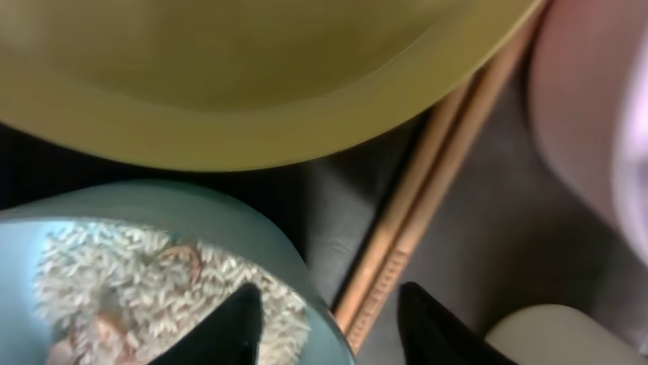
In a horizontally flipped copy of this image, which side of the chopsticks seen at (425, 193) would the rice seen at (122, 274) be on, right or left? Right
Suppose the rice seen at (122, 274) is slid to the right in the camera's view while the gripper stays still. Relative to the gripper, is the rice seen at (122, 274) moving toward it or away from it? Toward it
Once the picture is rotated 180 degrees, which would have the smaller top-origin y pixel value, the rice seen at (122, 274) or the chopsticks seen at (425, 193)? The rice
